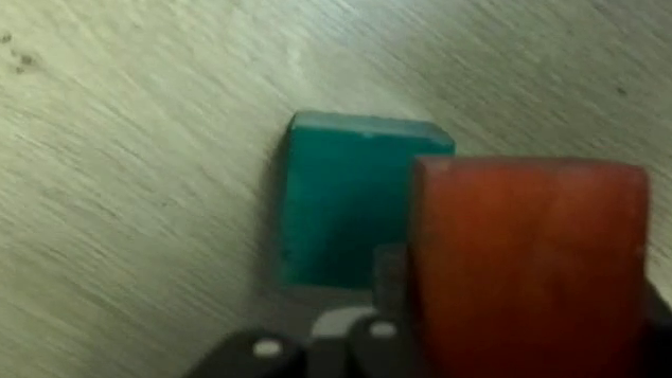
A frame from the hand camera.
Is the point at (224,213) further back in the scene than the green block near (342,199)? Answer yes or no. -> Yes
distance camera the point at (437,354) -> 135 millimetres
How far away from the viewer does the point at (412,6) sit? -> 277 millimetres
